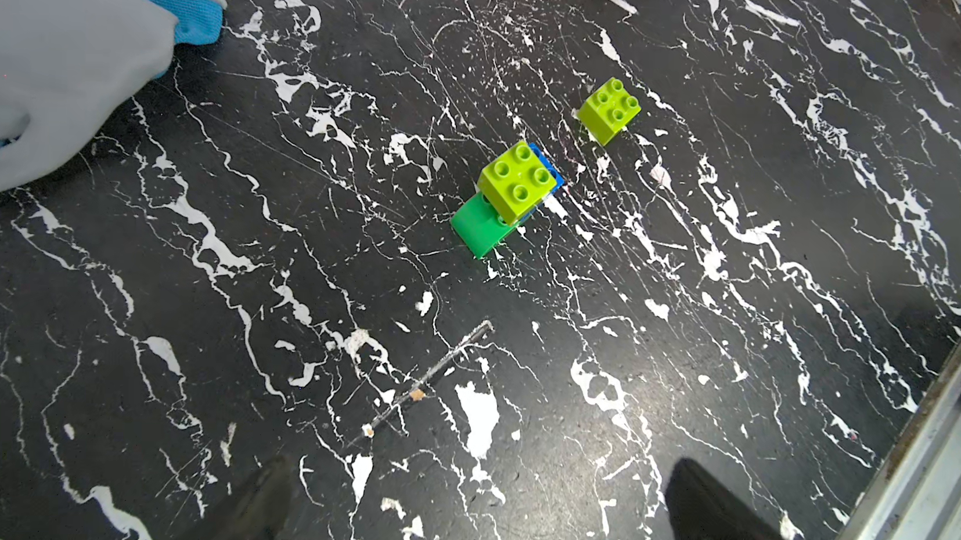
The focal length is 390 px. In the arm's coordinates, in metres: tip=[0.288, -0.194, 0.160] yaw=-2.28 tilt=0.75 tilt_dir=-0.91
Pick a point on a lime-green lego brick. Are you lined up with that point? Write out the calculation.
Lime-green lego brick: at (515, 178)
Spot straight below the gripper: (438, 419)
Offset right in the image ≈ 0.035 m
Offset up in the image ≈ 0.124 m
Image right, in the arm's axes = (cos(yaw), sin(yaw)) = (cos(-2.28), sin(-2.28)) = (-0.651, -0.759)
Image up, in the arm's axes = (-sin(yaw), cos(yaw)) = (0.759, -0.651)
Move = offset right · image right + offset up · image up = 0.035 · (-0.651, -0.759) + 0.124 · (0.759, -0.651) = (0.071, -0.107) m
Target = tip + move = (0.288, -0.194) + (0.071, -0.107) = (0.359, -0.301) m
Length of the move = √(0.071² + (-0.107)²) = 0.128 m
Lined up (within 0.02 m)? 0.128 ≥ 0.02, so no
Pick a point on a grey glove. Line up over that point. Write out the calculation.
Grey glove: at (74, 41)
Spot straight below the gripper: (438, 419)
Offset right in the image ≈ -0.212 m
Offset up in the image ≈ 0.196 m
Image right, in the arm's axes = (cos(yaw), sin(yaw)) = (cos(-2.28), sin(-2.28)) = (-0.651, -0.759)
Image up, in the arm's axes = (-sin(yaw), cos(yaw)) = (0.759, -0.651)
Move = offset right · image right + offset up · image up = -0.212 · (-0.651, -0.759) + 0.196 · (0.759, -0.651) = (0.287, 0.033) m
Target = tip + move = (0.288, -0.194) + (0.287, 0.033) = (0.575, -0.161) m
Length of the move = √(0.287² + 0.033²) = 0.289 m
Lined up already (within 0.02 m)? 0.289 ≥ 0.02, so no
